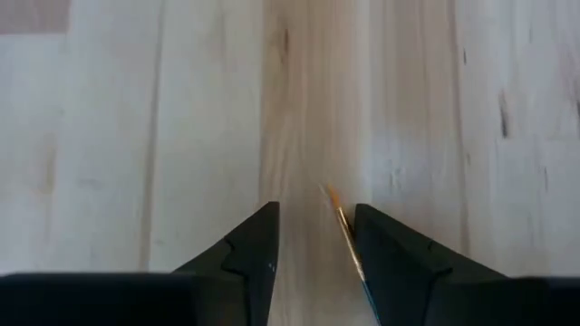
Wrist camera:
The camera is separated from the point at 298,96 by 12 centimeters.
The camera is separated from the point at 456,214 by 11 centimeters.
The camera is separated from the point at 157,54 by 13 centimeters.
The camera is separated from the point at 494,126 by 11 centimeters.
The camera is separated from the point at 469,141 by 11 centimeters.
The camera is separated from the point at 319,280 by 11 centimeters.
